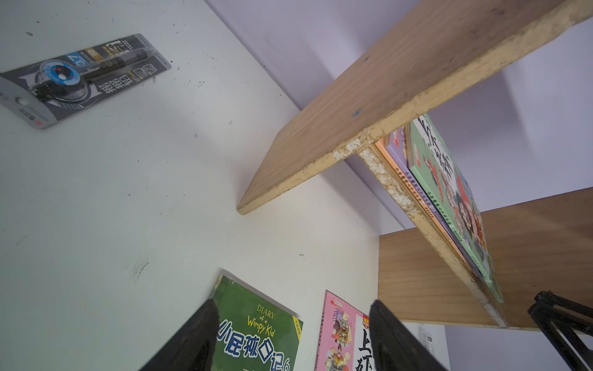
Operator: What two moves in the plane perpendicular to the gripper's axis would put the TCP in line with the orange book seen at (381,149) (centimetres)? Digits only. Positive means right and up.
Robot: (+7.4, +3.7)
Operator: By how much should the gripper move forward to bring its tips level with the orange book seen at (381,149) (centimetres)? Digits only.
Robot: 10.9
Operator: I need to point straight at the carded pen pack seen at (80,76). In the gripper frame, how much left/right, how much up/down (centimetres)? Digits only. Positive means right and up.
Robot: (-24.2, +8.9)
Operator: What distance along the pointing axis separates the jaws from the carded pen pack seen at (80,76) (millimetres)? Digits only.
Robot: 202
